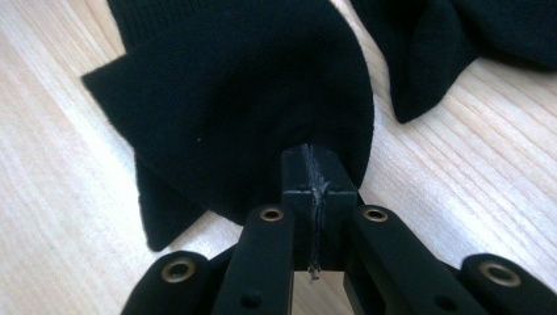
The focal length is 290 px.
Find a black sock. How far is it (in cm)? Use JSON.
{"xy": [302, 101], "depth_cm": 10.0}
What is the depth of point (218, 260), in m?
0.065
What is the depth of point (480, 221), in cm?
10.7
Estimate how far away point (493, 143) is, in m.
0.115
